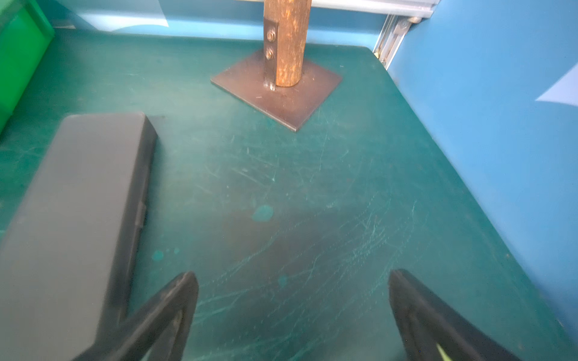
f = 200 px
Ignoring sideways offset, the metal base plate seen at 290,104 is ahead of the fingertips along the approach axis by 22 cm.
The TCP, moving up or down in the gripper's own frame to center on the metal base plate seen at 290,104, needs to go 4 cm up.
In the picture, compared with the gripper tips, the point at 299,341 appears lower.
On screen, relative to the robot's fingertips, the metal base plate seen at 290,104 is higher.
